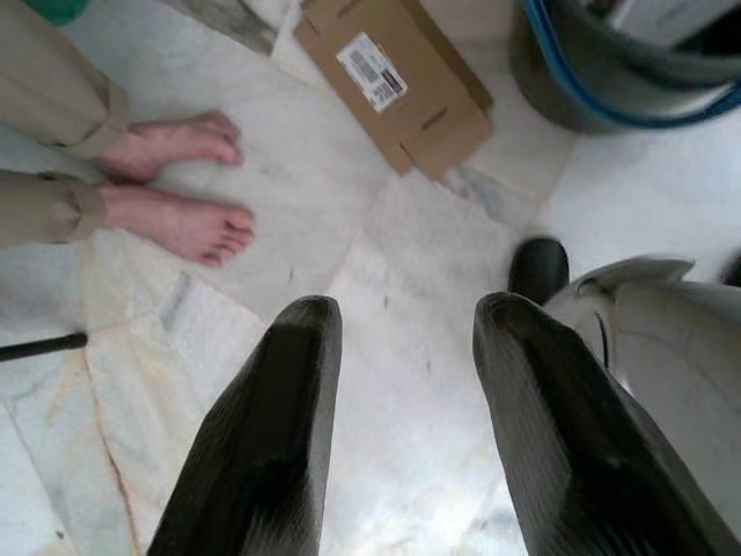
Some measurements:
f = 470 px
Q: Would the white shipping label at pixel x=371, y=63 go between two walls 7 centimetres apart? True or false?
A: true
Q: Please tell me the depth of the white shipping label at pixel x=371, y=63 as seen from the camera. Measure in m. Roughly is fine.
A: 0.61
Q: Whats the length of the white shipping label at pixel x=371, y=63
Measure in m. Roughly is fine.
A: 0.09
